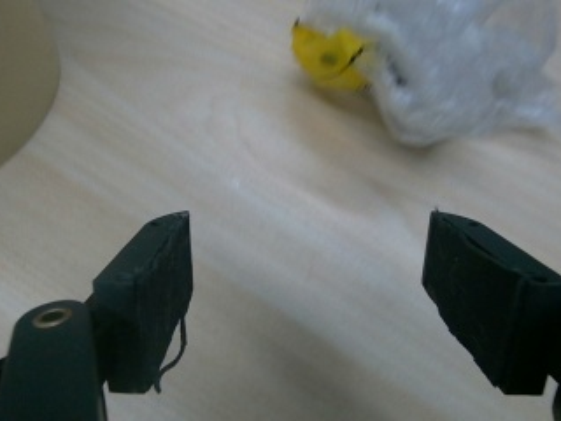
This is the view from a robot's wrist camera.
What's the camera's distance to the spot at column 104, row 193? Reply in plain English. The spot at column 104, row 193 is at a depth of 15.6cm.
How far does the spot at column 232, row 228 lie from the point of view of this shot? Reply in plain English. The spot at column 232, row 228 is at a depth of 15.4cm.
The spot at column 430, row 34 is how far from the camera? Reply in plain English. The range from the camera to the spot at column 430, row 34 is 14.2cm.
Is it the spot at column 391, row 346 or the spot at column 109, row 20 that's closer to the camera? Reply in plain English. Of the spot at column 391, row 346 and the spot at column 109, row 20, nearest the camera position is the spot at column 391, row 346.
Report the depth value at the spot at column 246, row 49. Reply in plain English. Seen from the camera, the spot at column 246, row 49 lies at a depth of 19.7cm.
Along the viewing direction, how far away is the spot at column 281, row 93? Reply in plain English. The distance between the lens and the spot at column 281, row 93 is 18.7cm.
